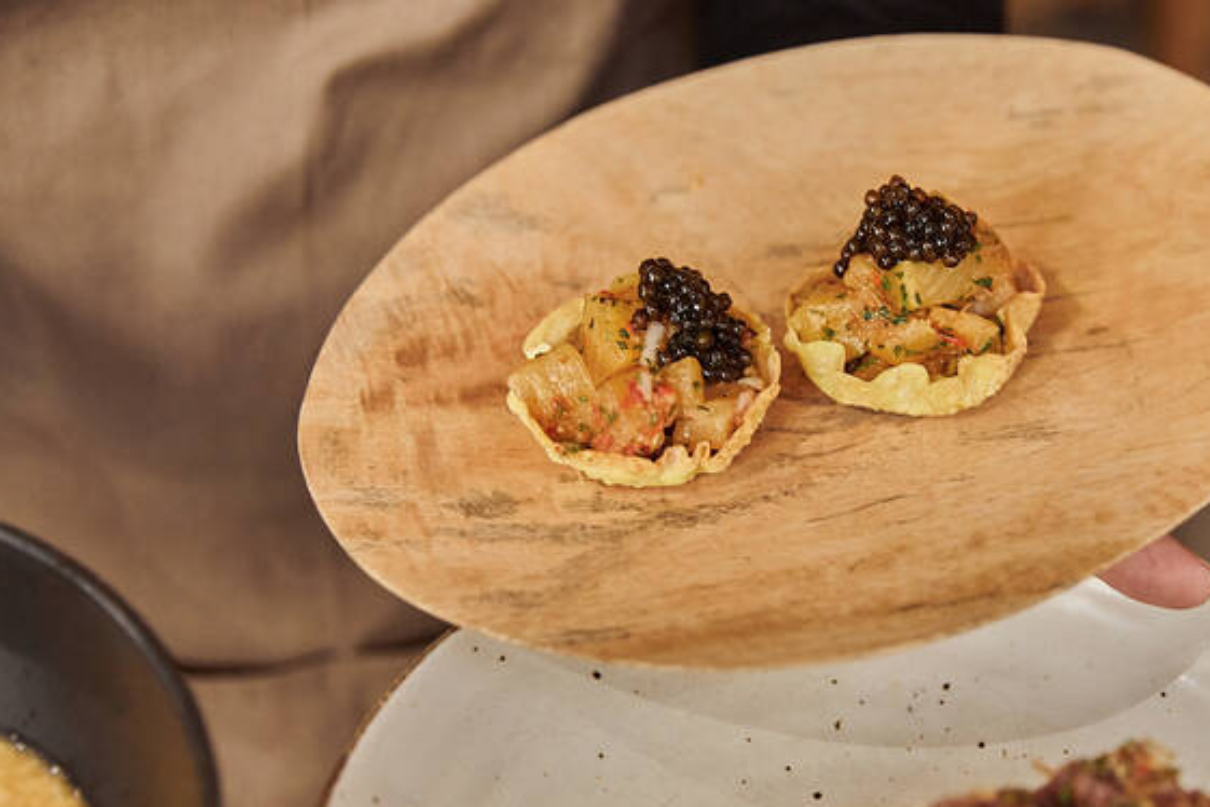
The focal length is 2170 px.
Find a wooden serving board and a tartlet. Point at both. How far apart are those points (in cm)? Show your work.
Wooden serving board: pixel (835, 477), depth ≈ 46.6 cm
Tartlet: pixel (645, 378), depth ≈ 48.4 cm
Difference across the image ≈ 4.7 cm
Depth difference = 48.4 - 46.6 = 1.8 cm
Total distance = sqrt(difference across the image^2 + depth difference^2) = sqrt(4.7^2 + 1.8^2) = 5.0 cm
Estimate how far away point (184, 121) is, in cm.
52.4
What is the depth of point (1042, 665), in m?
0.462
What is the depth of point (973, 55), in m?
0.531
